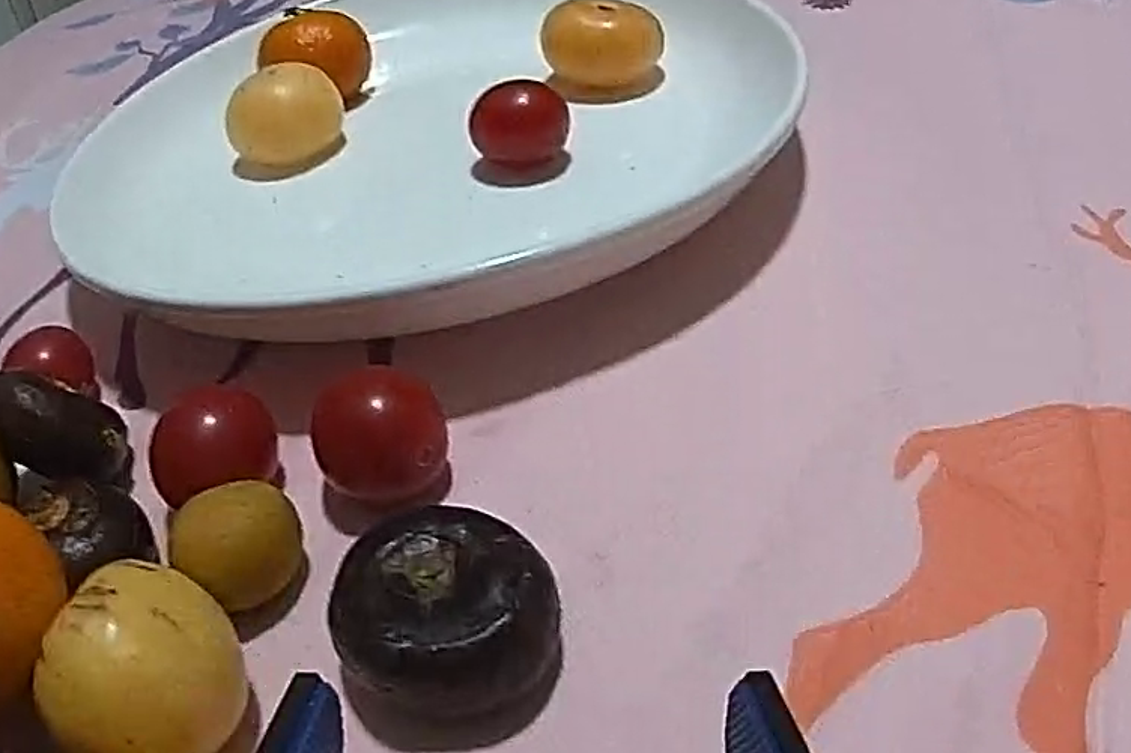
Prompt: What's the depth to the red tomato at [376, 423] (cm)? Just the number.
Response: 18.9

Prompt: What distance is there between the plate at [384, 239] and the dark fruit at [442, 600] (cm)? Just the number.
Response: 14.8

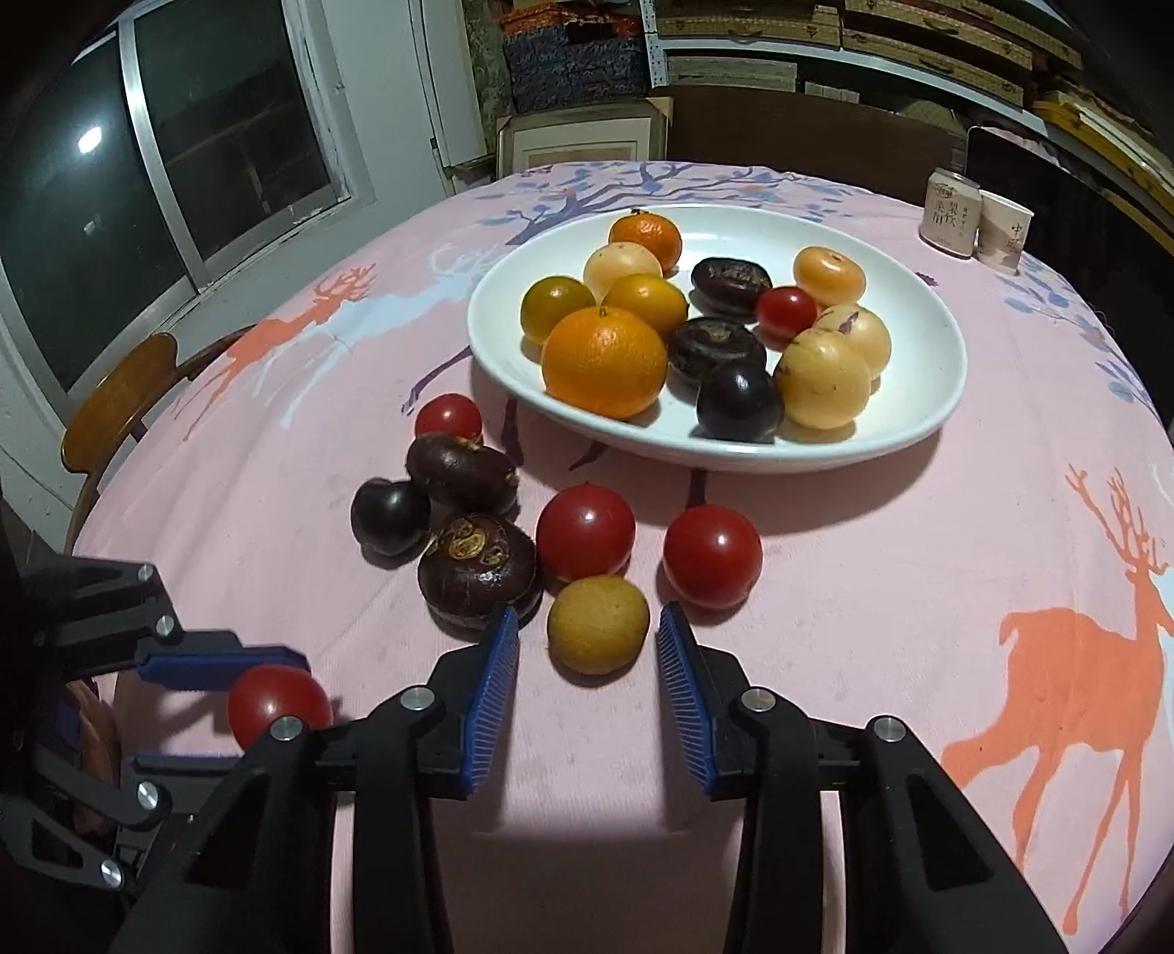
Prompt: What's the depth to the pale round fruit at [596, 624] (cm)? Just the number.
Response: 11.4

